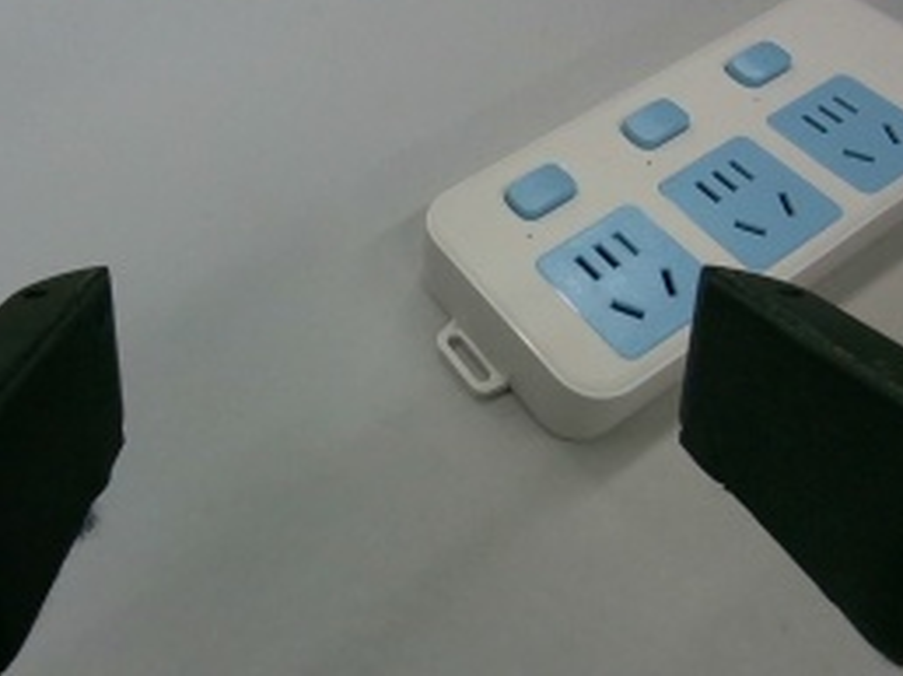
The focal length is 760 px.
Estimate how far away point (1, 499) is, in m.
0.07
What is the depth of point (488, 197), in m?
0.21
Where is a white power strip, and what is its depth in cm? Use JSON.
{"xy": [771, 148], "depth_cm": 20.8}
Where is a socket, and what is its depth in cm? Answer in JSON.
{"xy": [754, 204], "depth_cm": 19.8}
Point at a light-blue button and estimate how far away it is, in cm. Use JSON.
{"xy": [761, 61], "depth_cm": 22.4}
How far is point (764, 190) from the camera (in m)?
0.20
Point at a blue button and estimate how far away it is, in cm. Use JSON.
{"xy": [540, 190], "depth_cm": 20.4}
